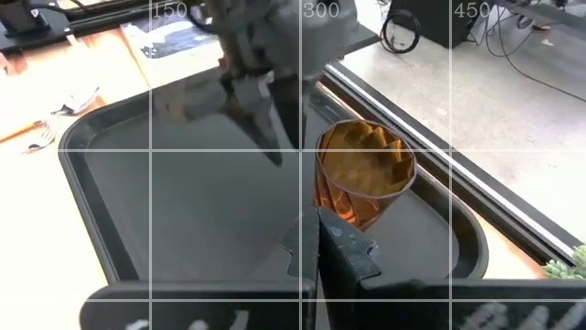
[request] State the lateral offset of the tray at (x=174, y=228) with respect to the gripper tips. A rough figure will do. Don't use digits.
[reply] left by fourteen centimetres
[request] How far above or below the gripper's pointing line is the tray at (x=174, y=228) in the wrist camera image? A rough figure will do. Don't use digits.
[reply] down by thirteen centimetres
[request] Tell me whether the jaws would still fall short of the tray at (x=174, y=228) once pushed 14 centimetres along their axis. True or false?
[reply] true
